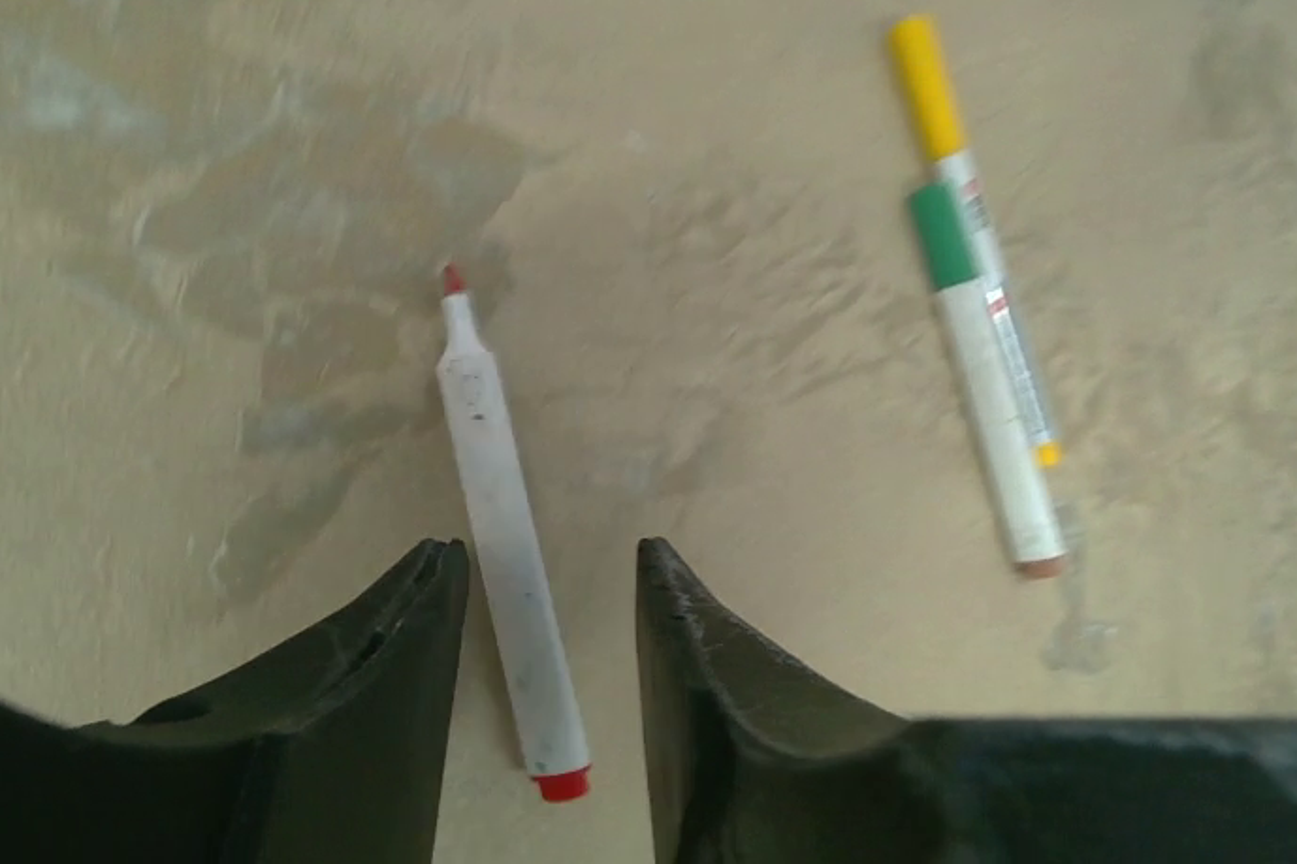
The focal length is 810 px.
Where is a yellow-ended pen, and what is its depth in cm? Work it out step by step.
Location: (915, 40)
Edges: (907, 19), (1048, 465)
Span in the image = √((1048 − 907)² + (465 − 19)²) = 468 px
Physical span ≈ 14.1 cm
Distance = focal length × physical span / span in the image = 810 × 14.1 / 468 = 24.4 cm
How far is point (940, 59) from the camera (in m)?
0.242
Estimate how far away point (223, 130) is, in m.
0.161
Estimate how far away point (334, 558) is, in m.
0.162
